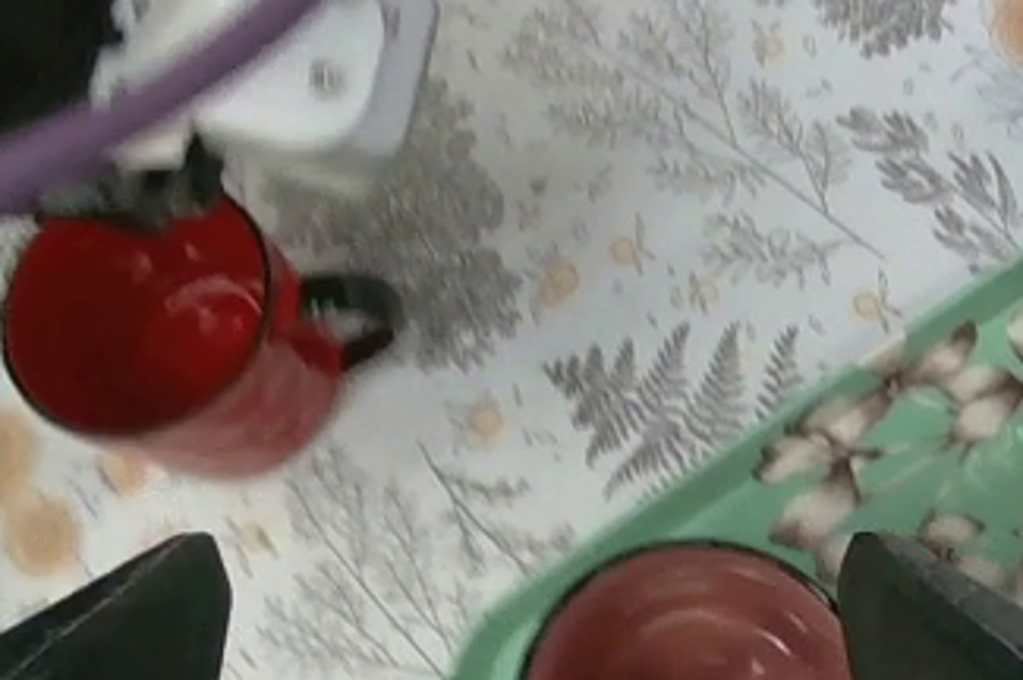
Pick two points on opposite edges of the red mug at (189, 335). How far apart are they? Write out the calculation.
Actual span ≈ 11.2 cm
Edges: (22, 252), (332, 407)
Span in pixels = √((332 - 22)² + (407 - 252)²) = 347 px
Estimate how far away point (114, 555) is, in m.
0.449
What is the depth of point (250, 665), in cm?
43.1
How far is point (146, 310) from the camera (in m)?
0.441
